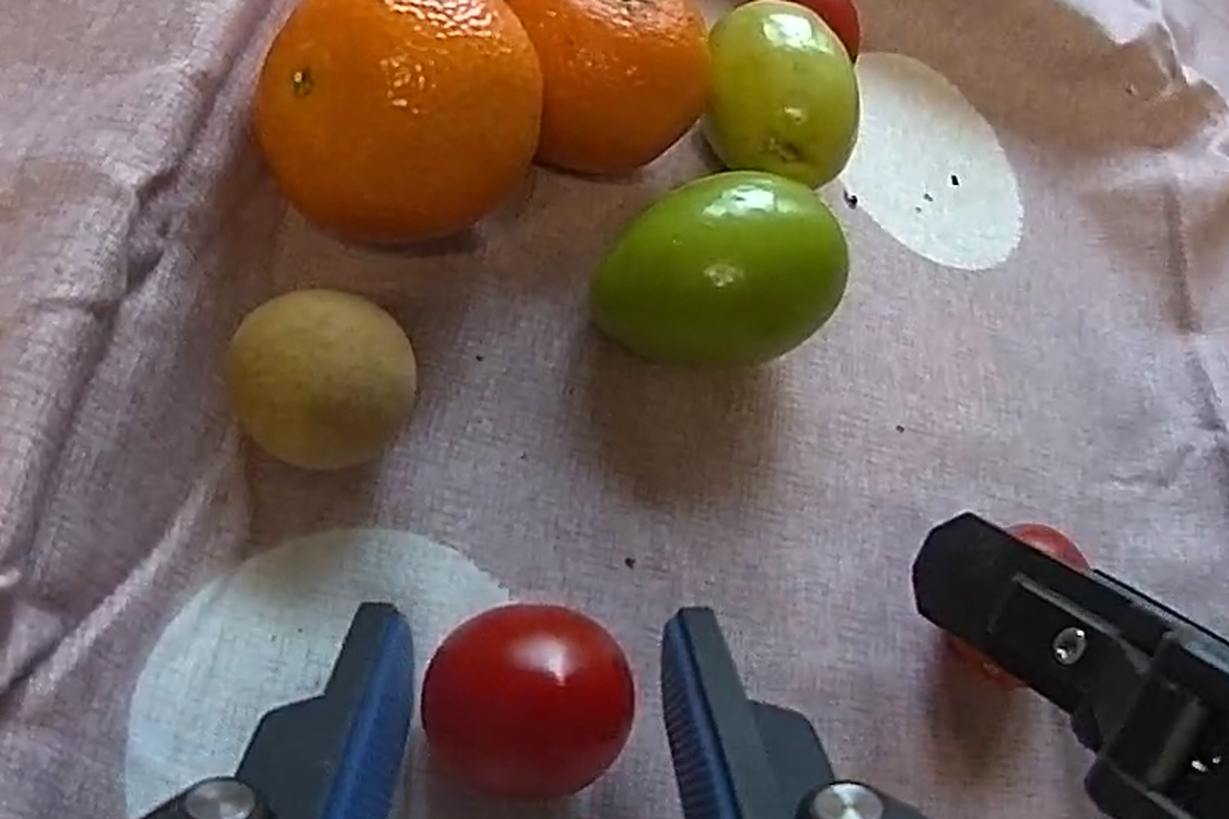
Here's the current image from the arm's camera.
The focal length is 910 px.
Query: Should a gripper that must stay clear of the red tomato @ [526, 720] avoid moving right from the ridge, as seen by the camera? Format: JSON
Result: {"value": "yes"}
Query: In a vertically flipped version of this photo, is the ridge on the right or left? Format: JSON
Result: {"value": "left"}
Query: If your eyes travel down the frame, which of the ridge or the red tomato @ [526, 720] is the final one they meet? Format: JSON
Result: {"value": "the red tomato"}
